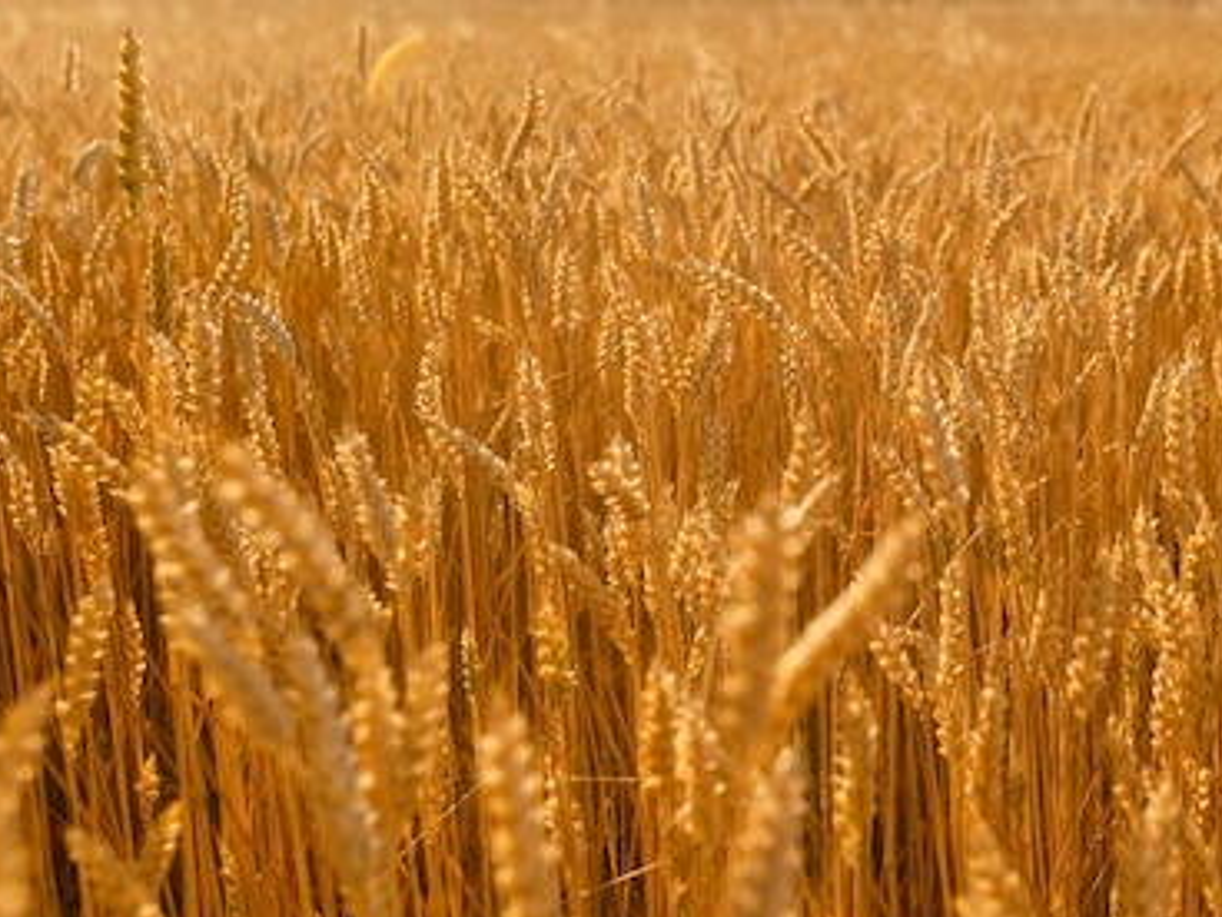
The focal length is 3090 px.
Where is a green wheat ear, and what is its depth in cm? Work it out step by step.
Position in the image: (131, 121)
Endpoints: (127, 31), (134, 210)
Apparent span = √((134 − 127)² + (210 − 31)²) = 179 px
Physical span ≈ 9.0 cm
Depth = focal length × physical span ÷ apparent span = 3090 × 9.0 ÷ 179 = 155.4 cm
